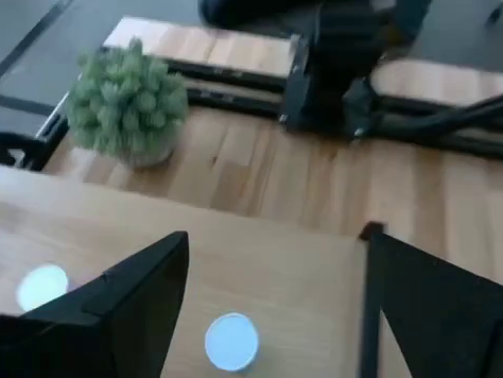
Q: Which side of the image, right or left, is nearer to the potted plant?
A: left
Q: If the gripper visits the potted plant and then comes home, is the outward part of the trip rightward as seen from the wrist camera?
A: no
